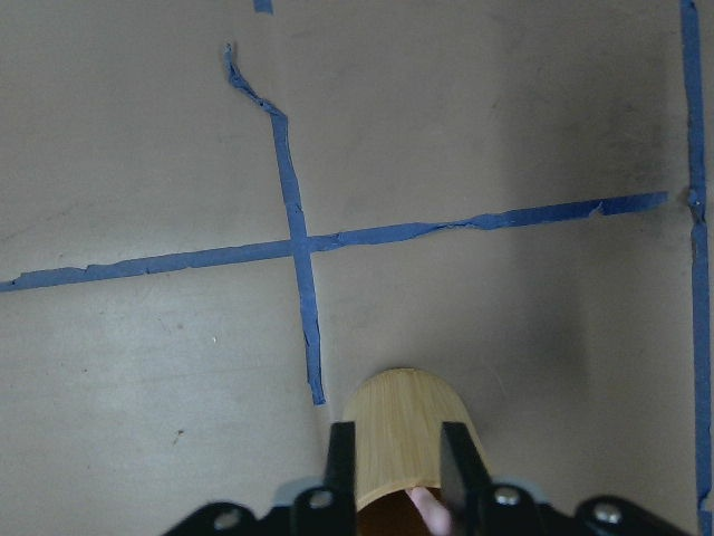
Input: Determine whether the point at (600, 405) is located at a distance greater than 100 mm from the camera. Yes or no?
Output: Yes.
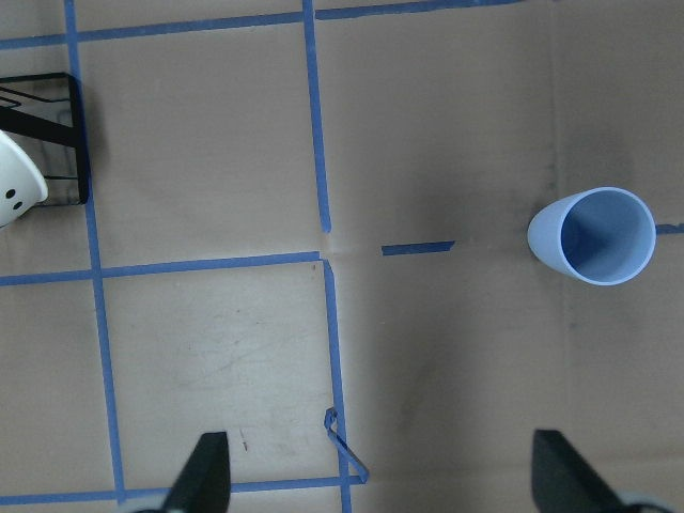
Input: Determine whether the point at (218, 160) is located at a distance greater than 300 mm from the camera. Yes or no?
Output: Yes.
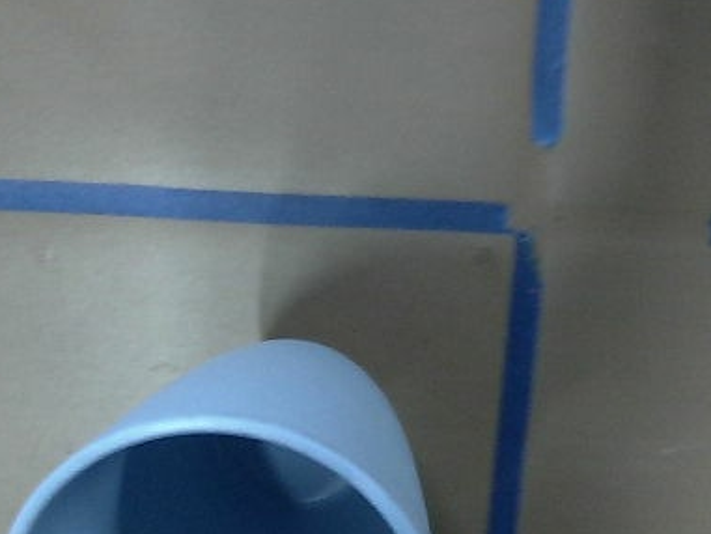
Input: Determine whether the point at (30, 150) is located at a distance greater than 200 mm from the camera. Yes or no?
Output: Yes.
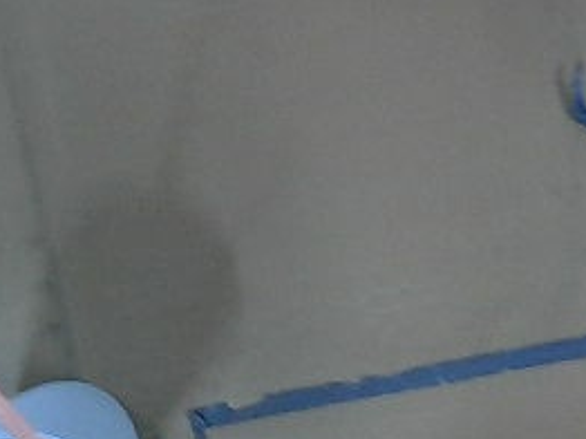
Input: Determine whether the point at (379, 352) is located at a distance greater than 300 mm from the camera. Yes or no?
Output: Yes.
